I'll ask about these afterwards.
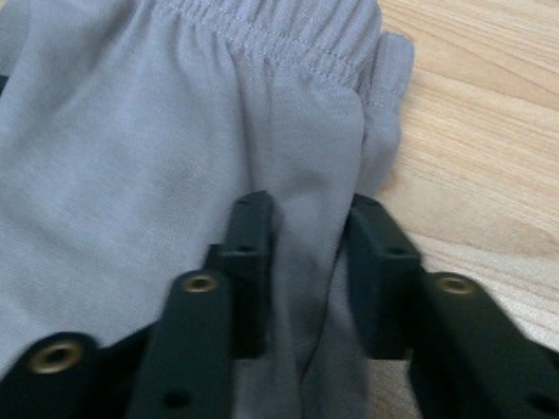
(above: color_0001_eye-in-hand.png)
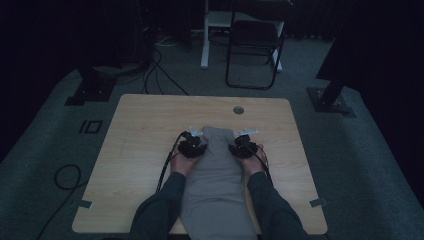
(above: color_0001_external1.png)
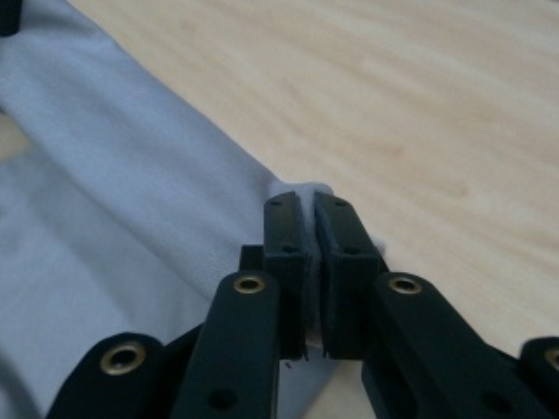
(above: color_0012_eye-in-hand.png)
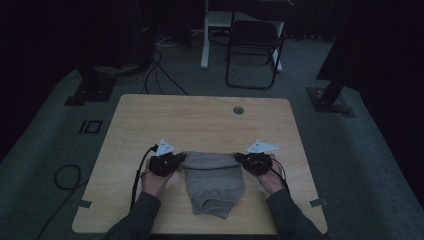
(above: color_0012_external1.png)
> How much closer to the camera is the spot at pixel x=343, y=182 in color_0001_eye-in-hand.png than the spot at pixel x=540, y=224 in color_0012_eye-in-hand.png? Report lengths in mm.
97 millimeters
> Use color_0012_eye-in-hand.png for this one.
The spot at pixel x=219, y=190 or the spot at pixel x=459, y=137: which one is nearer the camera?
the spot at pixel x=219, y=190
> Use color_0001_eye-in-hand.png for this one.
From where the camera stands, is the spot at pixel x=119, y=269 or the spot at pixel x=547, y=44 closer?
the spot at pixel x=119, y=269
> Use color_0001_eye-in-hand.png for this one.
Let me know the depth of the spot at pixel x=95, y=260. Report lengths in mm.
~93 millimeters
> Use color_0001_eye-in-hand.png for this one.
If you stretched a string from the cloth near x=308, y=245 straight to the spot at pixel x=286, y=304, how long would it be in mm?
~15 millimeters
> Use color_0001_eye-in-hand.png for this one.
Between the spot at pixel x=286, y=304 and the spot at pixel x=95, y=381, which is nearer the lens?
the spot at pixel x=95, y=381
